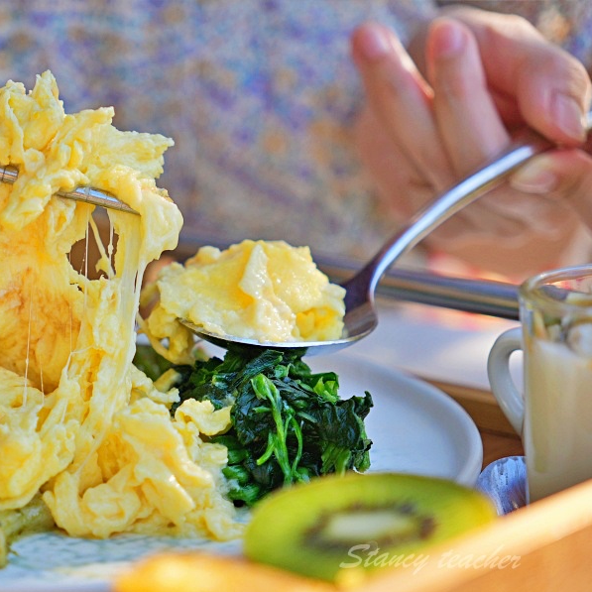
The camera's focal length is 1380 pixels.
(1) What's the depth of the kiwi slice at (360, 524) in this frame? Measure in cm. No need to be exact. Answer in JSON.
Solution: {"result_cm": 35}
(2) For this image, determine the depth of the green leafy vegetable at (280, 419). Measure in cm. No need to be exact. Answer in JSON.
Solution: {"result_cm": 50}
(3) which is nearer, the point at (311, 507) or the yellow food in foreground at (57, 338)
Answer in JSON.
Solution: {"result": "point at (311, 507)"}
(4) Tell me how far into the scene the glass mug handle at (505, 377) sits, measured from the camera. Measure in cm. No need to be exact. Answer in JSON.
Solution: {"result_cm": 48}
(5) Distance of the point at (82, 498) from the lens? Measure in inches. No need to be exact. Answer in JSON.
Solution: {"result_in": 18}
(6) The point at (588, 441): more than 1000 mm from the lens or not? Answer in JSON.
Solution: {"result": false}
